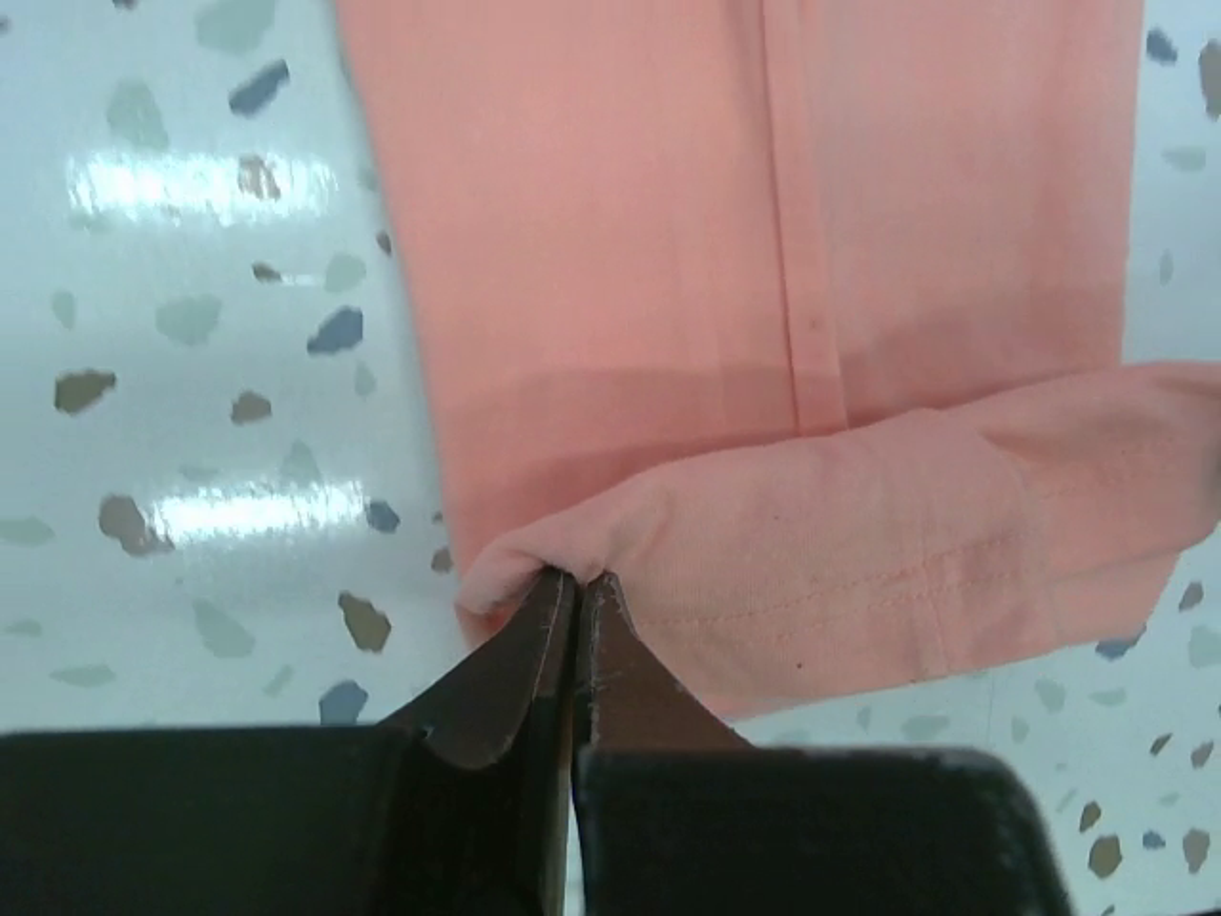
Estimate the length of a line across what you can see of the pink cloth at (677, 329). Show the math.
True size ≈ 20.5 cm
Edges: (428, 381), (1125, 237)
Size in the image = √((1125 − 428)² + (381 − 237)²) = 712 px
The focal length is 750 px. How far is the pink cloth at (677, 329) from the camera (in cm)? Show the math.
Depth = focal length × true size ÷ size in the image = 750 × 20.5 ÷ 712 = 21.6 cm
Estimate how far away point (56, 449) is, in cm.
18.0
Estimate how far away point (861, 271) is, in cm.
20.4
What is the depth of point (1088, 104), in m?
0.21
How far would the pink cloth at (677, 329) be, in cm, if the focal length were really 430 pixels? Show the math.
Depth = focal length × true size ÷ size in the image = 430 × 20.5 ÷ 712 = 12.4 cm
